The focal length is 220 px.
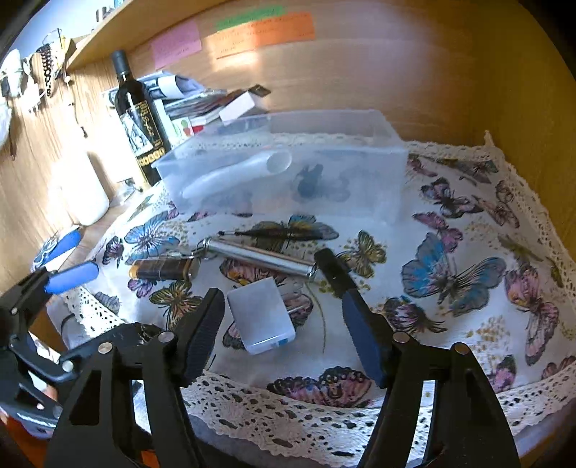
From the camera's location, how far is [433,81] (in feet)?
0.835

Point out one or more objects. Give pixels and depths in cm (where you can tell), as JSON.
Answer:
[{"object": "clear plastic bin", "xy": [392, 169]}, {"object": "dark wine bottle", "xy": [139, 115], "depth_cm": 27.7}, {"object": "small white plastic box", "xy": [261, 315], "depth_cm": 11.3}, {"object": "silver metal tube", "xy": [259, 257], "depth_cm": 17.3}, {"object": "butterfly cloth", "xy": [450, 274], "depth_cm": 13.8}, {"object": "thin black stick", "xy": [274, 233], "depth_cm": 20.2}]

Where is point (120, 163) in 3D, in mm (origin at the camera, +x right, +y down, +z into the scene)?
(-363, -169, 381)

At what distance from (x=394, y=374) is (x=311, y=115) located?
31.8cm

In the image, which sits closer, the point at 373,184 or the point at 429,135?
the point at 373,184

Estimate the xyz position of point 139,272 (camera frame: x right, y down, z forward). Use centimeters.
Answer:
(-13.8, 3.3, 18.1)

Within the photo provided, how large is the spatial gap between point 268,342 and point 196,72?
52.8 centimetres

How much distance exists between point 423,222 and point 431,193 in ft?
0.196

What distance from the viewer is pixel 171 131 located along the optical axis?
351 mm

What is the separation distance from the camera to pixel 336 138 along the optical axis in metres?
0.339

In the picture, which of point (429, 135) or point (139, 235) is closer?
point (139, 235)

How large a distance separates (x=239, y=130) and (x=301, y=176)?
0.217m

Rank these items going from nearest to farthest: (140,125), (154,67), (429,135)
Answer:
1. (140,125)
2. (429,135)
3. (154,67)

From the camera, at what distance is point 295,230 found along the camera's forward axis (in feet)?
0.662

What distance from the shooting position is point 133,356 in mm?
61

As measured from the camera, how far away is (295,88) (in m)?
0.355

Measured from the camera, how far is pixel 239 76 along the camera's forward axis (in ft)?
1.183

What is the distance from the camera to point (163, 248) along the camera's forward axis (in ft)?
0.714
